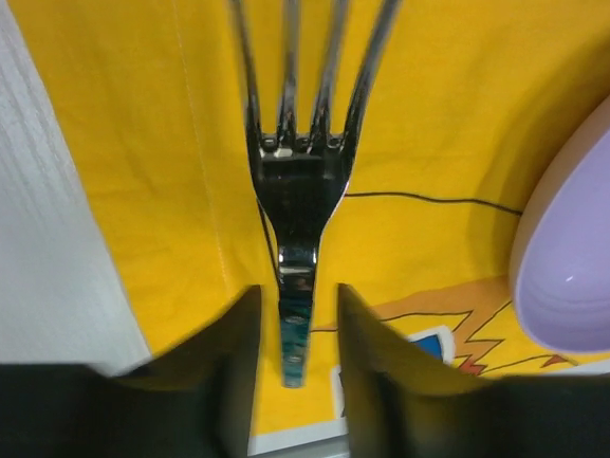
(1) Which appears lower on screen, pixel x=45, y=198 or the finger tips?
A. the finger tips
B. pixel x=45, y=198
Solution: A. the finger tips
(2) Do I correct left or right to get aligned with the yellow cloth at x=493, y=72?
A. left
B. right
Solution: B. right
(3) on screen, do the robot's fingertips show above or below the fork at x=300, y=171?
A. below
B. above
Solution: A. below
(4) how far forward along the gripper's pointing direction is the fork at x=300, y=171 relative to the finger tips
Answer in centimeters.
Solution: 0.6 cm
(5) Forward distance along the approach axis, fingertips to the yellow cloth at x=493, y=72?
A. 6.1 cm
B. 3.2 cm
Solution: A. 6.1 cm
